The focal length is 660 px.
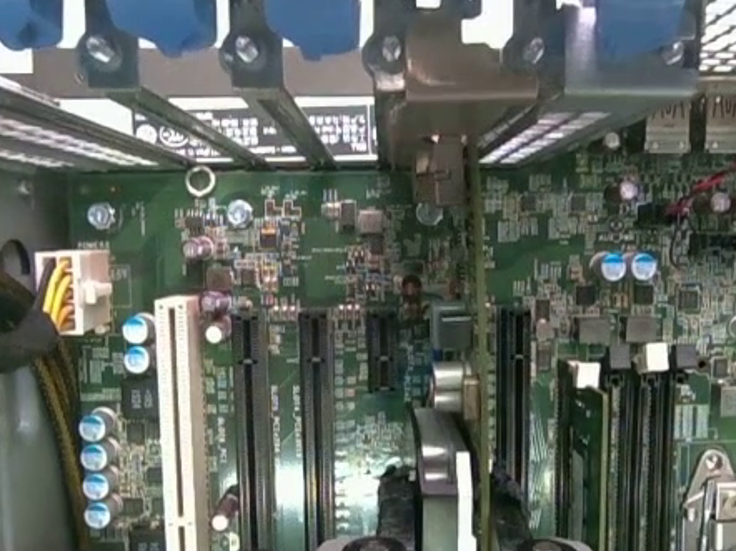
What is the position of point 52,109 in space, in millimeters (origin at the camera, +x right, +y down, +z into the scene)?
(-53, -28, 115)

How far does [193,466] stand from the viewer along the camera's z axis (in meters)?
0.199

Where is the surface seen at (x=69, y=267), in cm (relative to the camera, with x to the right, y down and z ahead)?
(-8.1, -0.2, 18.4)

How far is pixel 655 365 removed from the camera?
0.610 ft

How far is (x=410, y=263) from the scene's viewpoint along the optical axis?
0.671 feet

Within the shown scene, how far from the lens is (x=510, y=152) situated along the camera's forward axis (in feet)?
0.529

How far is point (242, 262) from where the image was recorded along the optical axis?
20.6 centimetres

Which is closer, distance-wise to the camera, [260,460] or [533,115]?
[533,115]

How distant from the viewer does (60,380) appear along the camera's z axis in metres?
0.203

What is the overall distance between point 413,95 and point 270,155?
0.119 meters

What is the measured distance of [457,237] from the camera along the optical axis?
203mm

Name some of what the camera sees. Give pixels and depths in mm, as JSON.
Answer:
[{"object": "green motherboard", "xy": [335, 303], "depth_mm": 206}, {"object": "gpu", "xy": [445, 521], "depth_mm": 127}]

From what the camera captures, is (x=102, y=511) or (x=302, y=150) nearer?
(x=302, y=150)

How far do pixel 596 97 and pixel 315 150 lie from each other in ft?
0.290

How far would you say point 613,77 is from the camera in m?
0.093

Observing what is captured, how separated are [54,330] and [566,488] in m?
0.156

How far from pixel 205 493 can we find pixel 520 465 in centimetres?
9.9

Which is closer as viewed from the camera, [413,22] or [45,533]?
[413,22]
